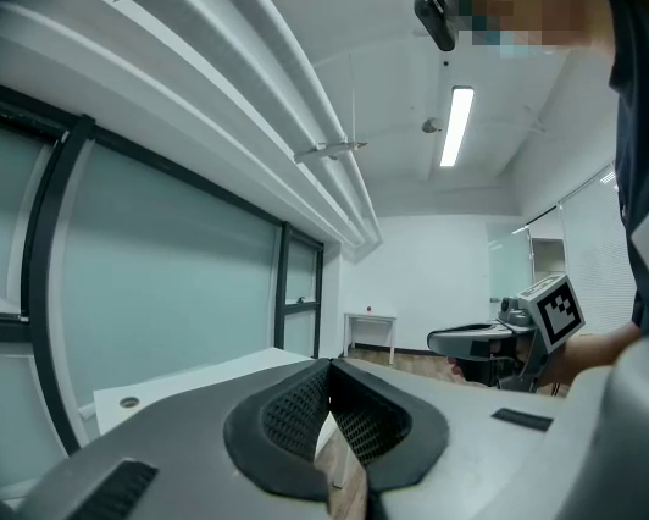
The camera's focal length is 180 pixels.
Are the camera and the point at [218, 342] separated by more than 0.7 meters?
yes

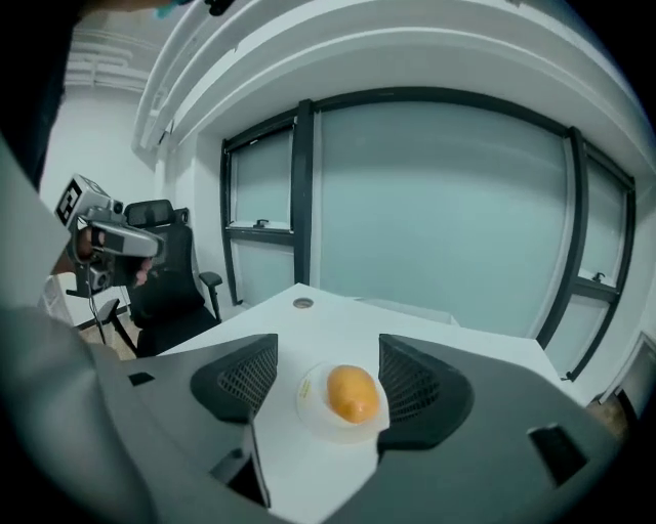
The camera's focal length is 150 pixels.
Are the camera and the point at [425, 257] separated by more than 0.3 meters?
yes

